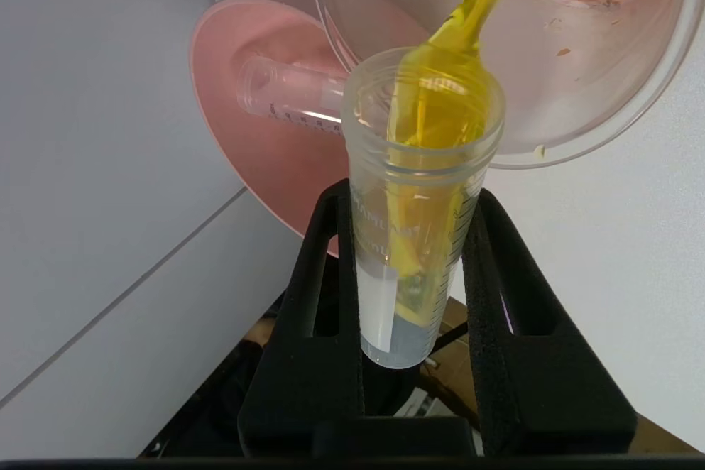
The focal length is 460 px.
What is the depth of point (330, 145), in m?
0.288
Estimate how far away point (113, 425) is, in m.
0.458
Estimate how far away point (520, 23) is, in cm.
19.9
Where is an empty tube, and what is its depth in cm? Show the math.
Position in the image: (284, 96)
Edges: (285, 120), (298, 66)
Size in pixels = √((298 − 285)² + (120 − 66)²) = 56 px
Real size ≈ 2.8 cm
Distance = focal length × real size / size in pixels = 460 × 2.8 / 56 = 23.0 cm
